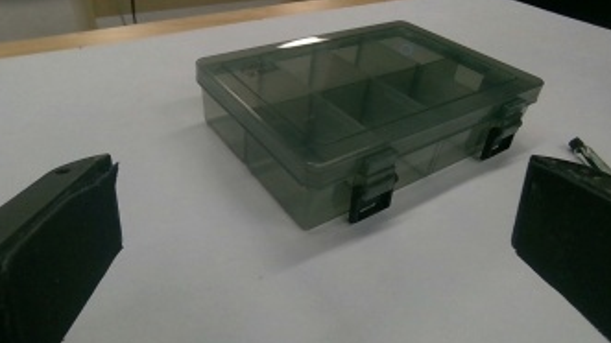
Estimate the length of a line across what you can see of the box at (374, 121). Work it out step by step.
Actual span ≈ 20.8 cm
Edge pixels: (229, 149), (538, 90)
Apparent span = sqrt((538 - 229)^2 + (149 - 90)^2) = 315 px
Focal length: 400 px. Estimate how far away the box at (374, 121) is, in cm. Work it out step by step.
Depth = focal length * actual span / apparent span = 400 * 20.8 / 315 = 26.4 cm
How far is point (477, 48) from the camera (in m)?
0.44
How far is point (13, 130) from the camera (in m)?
0.28
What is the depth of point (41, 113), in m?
0.29
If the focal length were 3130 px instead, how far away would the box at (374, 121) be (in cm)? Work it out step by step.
Depth = focal length * actual span / apparent span = 3130 * 20.8 / 315 = 206.7 cm
